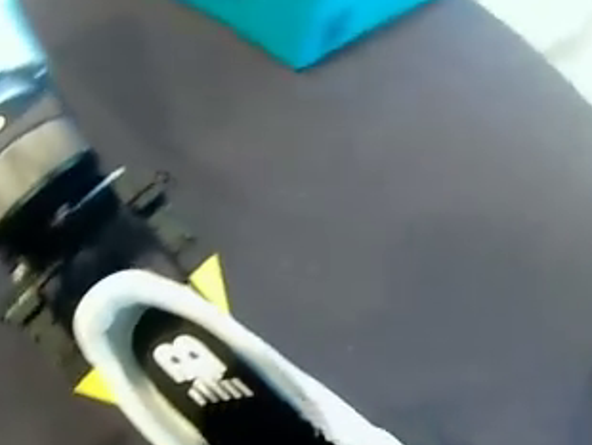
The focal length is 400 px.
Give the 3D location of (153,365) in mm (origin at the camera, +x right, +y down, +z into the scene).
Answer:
(-89, 82, 223)

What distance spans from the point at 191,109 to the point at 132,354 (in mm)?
210

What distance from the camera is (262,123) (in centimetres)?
34.0

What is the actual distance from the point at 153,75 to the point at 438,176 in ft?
0.911

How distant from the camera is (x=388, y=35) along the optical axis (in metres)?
0.411

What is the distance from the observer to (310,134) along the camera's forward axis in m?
0.342

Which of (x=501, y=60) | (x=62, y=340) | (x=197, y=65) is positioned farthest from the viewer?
(x=501, y=60)

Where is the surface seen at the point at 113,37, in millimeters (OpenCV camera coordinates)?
(-193, -205, 363)

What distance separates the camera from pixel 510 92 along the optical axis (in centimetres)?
41.5

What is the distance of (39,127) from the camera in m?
0.149

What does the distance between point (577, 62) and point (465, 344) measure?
1656 millimetres

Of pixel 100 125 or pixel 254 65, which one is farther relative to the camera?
pixel 254 65

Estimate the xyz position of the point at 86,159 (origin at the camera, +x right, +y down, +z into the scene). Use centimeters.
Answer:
(-9.5, -3.4, 16.6)

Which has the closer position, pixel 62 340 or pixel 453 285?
pixel 62 340

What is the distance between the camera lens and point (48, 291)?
26.4 cm

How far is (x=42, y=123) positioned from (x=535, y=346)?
1.279ft

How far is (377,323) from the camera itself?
0.946 feet

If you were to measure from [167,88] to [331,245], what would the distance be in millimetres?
207

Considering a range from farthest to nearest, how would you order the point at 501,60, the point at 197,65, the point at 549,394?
1. the point at 501,60
2. the point at 197,65
3. the point at 549,394

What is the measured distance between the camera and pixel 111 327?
0.609 ft

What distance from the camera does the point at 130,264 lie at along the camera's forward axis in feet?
0.920

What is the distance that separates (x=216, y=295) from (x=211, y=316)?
0.056 meters

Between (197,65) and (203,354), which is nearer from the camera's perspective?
(203,354)
